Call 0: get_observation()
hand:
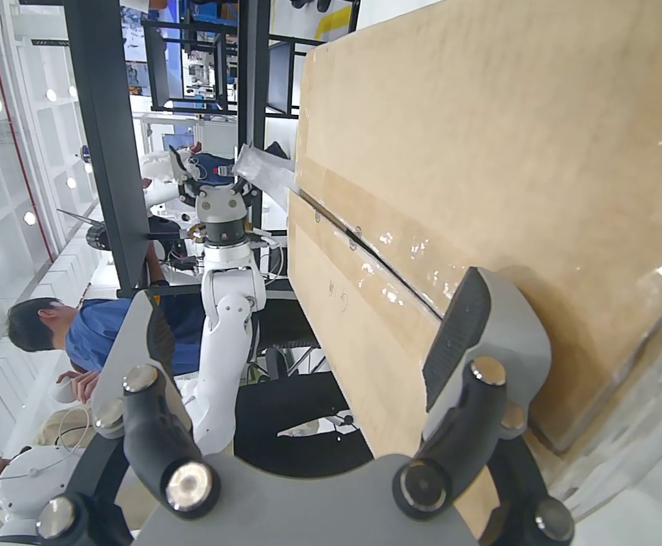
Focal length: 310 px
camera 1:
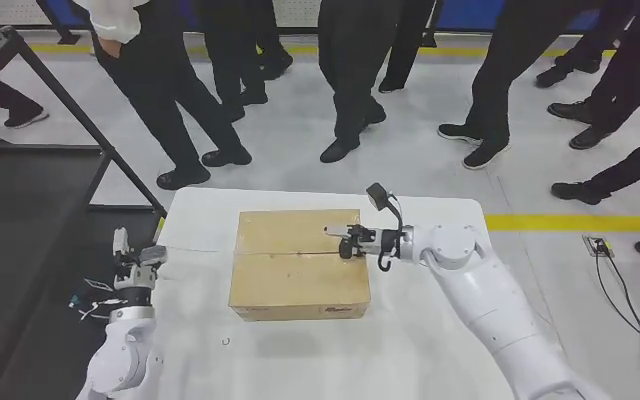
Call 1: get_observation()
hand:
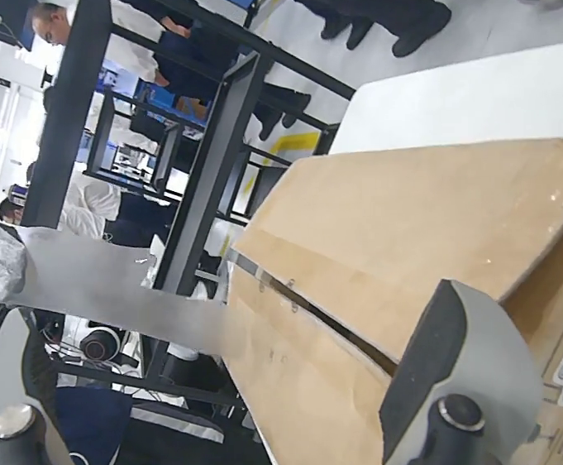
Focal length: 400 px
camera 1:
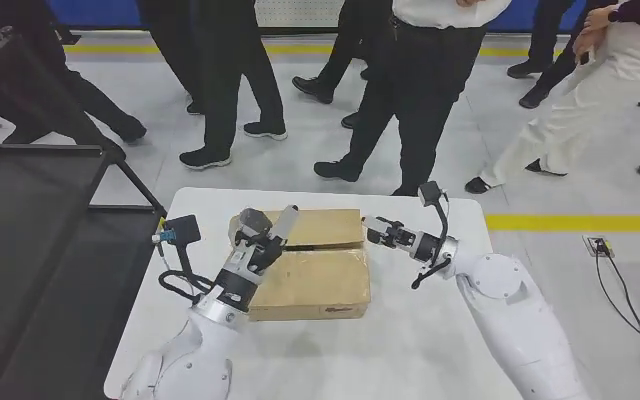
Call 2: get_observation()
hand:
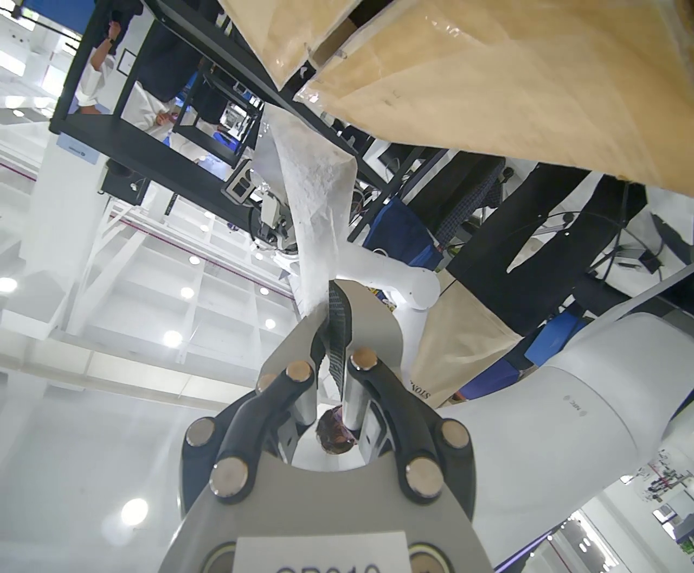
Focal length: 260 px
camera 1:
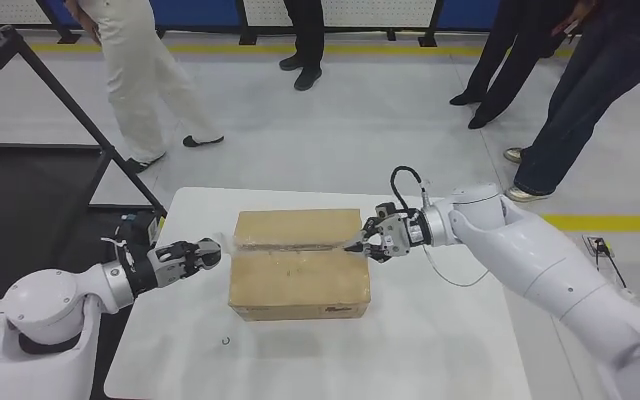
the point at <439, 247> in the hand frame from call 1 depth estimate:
195 millimeters
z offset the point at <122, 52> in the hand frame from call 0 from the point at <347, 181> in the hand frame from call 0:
500 millimeters
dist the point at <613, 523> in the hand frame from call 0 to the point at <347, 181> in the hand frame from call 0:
298 millimeters
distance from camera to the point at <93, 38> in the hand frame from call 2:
439 millimeters
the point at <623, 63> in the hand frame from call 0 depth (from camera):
67 millimeters
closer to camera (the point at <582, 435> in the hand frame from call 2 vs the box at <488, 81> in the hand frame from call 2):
the box at <488, 81> in the hand frame from call 2
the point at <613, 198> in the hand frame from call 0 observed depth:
73 millimeters
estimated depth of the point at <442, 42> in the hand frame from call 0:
116 millimeters
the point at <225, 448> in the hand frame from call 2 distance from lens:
61 millimeters
